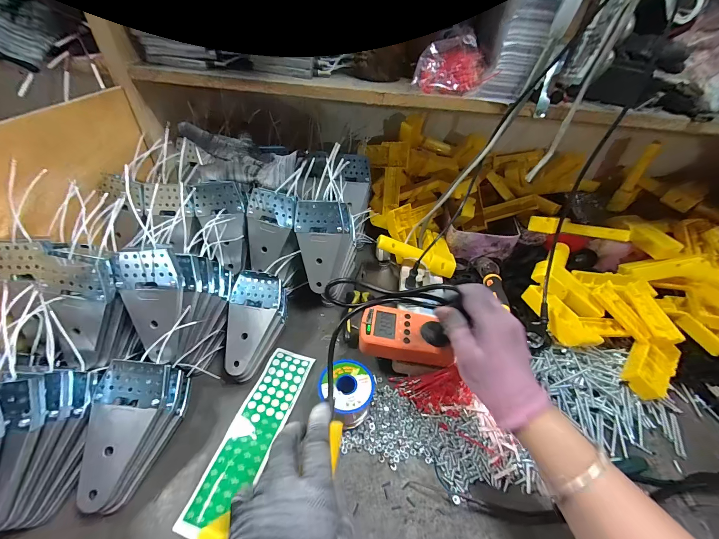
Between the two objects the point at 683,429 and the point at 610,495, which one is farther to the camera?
the point at 683,429

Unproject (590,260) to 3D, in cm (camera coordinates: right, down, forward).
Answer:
(46.4, -1.8, 61.4)

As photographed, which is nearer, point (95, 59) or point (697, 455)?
point (697, 455)

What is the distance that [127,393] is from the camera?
1.088 feet

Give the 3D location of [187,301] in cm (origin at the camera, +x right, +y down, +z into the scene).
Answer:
(-20.2, 3.8, 36.0)

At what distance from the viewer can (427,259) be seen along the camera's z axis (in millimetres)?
552

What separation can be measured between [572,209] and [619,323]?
309 mm

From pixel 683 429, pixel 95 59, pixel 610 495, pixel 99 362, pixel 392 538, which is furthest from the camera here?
pixel 95 59

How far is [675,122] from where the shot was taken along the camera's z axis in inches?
15.83

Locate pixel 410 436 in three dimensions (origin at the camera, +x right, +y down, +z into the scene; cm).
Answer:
(6.4, 20.8, 38.0)

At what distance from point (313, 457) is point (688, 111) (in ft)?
2.115

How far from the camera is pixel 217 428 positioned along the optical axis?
0.383 meters

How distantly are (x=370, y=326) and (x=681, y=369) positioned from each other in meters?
0.477

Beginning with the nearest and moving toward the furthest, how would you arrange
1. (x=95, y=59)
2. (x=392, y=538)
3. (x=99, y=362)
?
(x=392, y=538) < (x=99, y=362) < (x=95, y=59)

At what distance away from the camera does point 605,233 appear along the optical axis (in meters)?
0.553

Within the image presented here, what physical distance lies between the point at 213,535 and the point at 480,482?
0.914 feet

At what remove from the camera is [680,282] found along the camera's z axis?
548 mm

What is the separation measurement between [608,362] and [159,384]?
1.953 ft

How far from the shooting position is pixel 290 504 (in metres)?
0.223

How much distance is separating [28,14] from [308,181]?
461 millimetres

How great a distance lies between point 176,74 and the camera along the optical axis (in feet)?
1.449

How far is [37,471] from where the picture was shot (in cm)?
28.7

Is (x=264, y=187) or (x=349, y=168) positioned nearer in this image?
(x=264, y=187)
